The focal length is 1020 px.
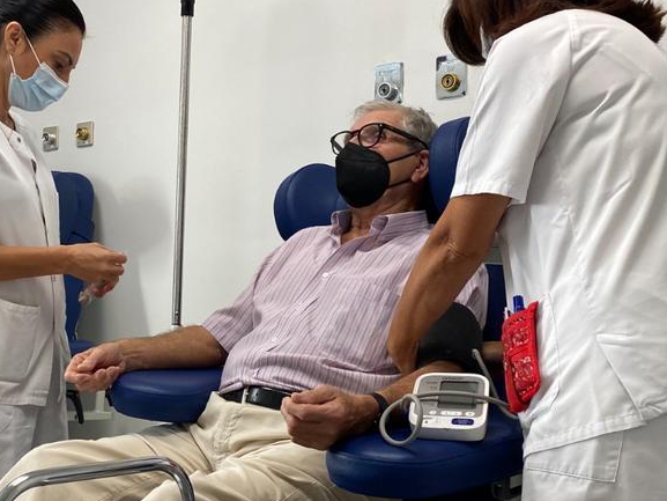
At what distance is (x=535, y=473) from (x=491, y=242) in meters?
0.33

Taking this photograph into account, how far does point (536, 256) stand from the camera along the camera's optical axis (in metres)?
1.42

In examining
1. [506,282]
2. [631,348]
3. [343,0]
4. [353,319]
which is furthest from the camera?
[343,0]

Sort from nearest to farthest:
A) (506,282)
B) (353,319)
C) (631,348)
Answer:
(631,348) < (506,282) < (353,319)

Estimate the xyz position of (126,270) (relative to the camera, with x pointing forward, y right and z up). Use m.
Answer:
(3.14, -0.65, -0.06)

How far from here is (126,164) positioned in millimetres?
3175

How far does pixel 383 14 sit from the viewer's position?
101 inches

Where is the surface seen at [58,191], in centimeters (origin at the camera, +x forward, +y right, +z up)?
(310, -86, 19)

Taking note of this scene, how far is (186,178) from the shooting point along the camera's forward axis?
116 inches

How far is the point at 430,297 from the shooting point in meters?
1.52

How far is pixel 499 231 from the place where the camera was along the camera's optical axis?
1.51 metres

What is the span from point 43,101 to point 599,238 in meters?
1.33

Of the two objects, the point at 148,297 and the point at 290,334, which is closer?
the point at 290,334

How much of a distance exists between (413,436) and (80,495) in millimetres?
572

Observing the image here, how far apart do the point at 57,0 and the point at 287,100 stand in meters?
0.76

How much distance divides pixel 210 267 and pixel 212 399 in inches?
40.5

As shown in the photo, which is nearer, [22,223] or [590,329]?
[590,329]

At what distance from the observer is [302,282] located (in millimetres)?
2099

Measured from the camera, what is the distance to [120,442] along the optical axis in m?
1.78

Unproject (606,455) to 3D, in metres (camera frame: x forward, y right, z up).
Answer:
(1.31, 0.33, -0.25)

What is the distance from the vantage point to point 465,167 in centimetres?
145

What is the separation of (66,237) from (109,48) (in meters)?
0.65
